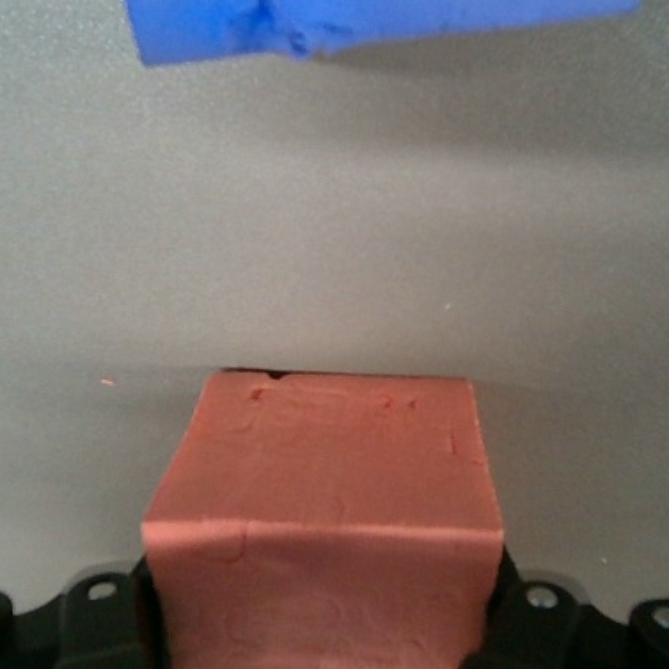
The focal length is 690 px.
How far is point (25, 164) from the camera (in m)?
0.152
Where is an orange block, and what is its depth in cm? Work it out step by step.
Pixel: (322, 527)
Edge pixels: (146, 543), (501, 543)
Size in the image = 501 − 146 = 355 px
Actual size ≈ 5.8 cm
Distance = focal length × actual size ÷ size in the image = 690 × 5.8 ÷ 355 = 11.3 cm
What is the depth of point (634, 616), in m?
0.108
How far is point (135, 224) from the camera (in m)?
0.156
